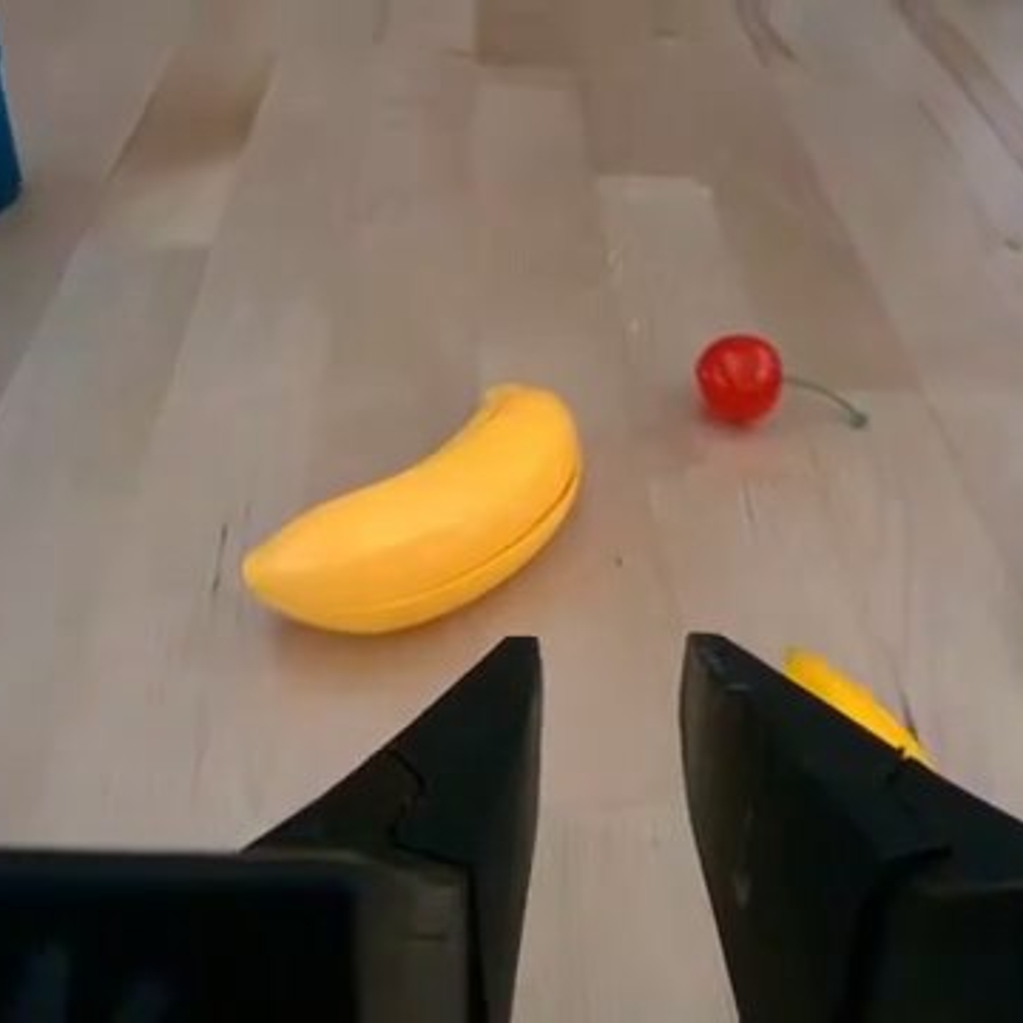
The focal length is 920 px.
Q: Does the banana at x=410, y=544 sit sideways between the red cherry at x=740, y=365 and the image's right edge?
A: no
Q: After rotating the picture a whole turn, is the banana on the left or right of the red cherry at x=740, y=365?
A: left
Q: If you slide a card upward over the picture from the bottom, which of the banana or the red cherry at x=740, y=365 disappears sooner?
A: the banana
